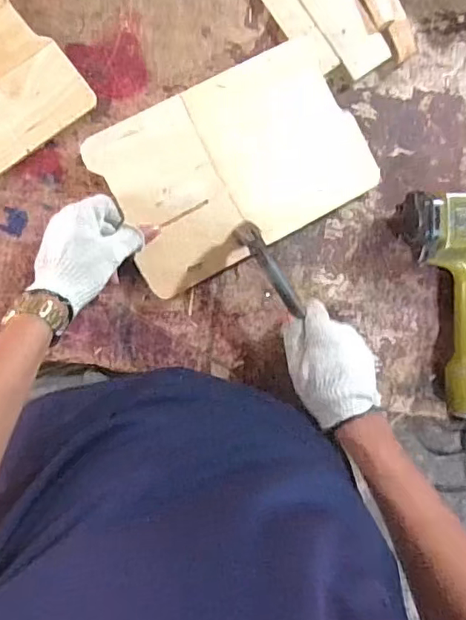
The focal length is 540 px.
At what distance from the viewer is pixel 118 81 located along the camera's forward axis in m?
0.572

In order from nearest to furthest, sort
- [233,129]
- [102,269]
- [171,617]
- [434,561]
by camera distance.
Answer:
[171,617]
[434,561]
[102,269]
[233,129]

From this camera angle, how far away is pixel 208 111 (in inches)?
22.13

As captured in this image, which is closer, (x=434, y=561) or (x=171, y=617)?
(x=171, y=617)

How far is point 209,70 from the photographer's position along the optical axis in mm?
587

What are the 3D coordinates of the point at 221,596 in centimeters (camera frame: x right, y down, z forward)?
(-0.5, 13.3, 26.2)

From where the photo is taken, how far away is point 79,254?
50.6 cm

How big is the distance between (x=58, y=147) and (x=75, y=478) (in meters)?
0.363

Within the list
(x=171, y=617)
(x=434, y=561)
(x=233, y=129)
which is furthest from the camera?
(x=233, y=129)

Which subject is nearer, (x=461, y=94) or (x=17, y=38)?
(x=17, y=38)

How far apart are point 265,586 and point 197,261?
0.365m

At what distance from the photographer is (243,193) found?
1.938ft

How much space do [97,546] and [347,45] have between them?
55.5cm

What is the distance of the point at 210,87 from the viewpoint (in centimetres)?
55.8

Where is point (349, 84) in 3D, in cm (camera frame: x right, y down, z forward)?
(13.4, -25.9, 60.8)

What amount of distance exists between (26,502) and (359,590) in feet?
0.691

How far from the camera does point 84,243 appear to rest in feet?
1.681

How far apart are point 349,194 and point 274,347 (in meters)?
0.193

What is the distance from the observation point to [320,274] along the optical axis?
0.620m

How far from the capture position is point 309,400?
0.543 m

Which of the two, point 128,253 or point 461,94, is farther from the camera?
point 461,94

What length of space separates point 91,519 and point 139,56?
1.540ft

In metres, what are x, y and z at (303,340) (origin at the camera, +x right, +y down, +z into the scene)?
(0.072, 0.030, 0.554)
